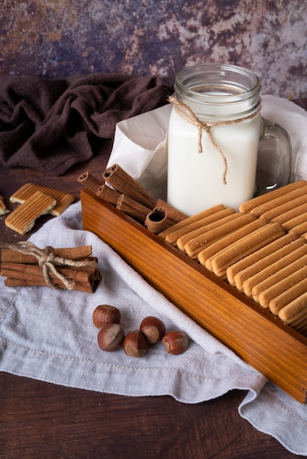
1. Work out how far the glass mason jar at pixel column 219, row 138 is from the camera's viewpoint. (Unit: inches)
27.7
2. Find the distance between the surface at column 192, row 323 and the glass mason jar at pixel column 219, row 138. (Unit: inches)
6.1
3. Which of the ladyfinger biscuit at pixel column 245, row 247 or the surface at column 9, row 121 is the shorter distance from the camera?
ladyfinger biscuit at pixel column 245, row 247
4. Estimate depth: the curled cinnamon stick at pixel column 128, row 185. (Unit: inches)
28.8
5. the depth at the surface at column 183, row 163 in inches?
28.6
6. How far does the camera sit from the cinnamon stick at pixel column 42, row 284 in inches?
28.5
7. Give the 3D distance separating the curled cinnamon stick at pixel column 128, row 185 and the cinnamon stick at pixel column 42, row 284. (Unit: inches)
4.4
